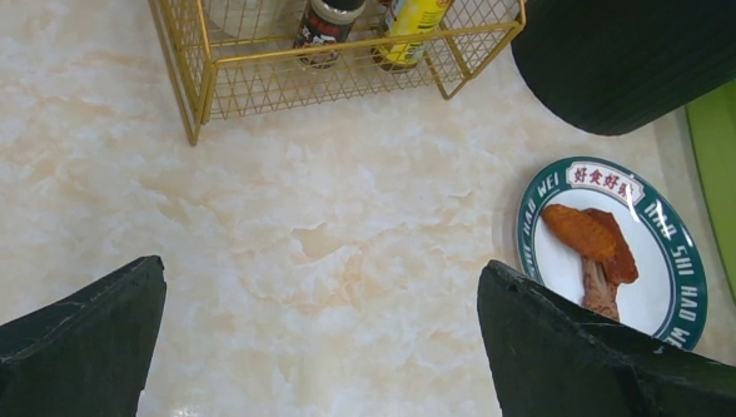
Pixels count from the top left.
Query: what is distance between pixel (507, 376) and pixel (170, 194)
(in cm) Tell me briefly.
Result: Looks like 33.4 cm.
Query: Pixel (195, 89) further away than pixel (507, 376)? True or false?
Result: true
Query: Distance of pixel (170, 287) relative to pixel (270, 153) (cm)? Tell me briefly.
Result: Straight line: 13.8 cm.
